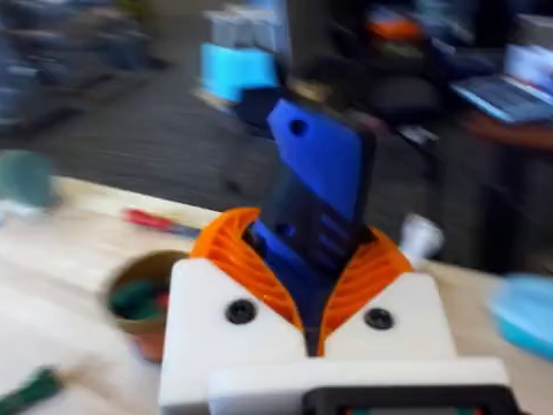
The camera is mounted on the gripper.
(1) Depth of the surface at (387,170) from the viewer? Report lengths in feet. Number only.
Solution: 8.8
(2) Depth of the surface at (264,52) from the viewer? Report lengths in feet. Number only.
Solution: 6.2
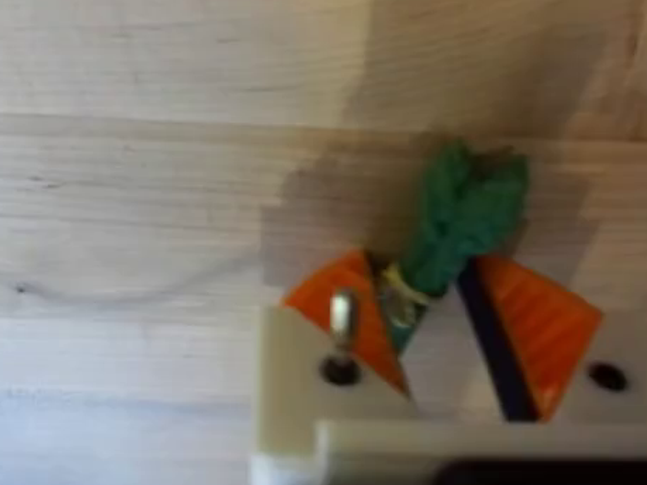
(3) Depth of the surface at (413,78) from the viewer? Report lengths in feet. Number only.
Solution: 0.5
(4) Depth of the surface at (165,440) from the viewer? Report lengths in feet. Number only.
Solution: 0.9
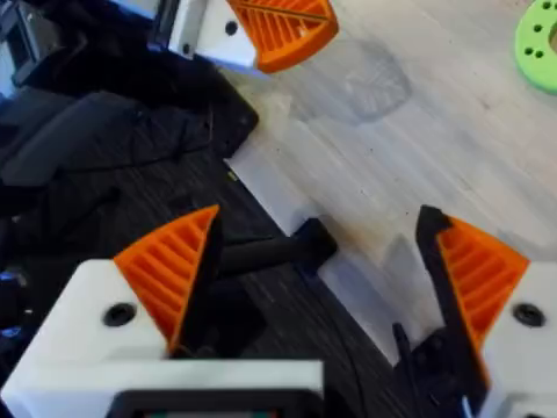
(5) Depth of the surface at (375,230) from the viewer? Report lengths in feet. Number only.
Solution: 1.4
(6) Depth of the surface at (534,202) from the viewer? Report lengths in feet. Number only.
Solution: 1.2
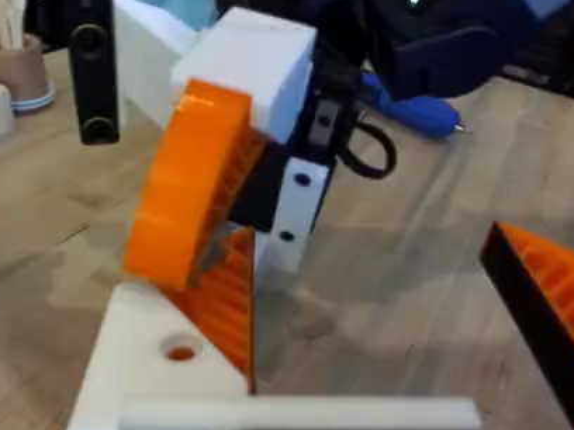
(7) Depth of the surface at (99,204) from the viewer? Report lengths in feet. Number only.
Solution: 1.5
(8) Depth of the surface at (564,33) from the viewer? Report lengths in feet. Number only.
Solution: 5.0
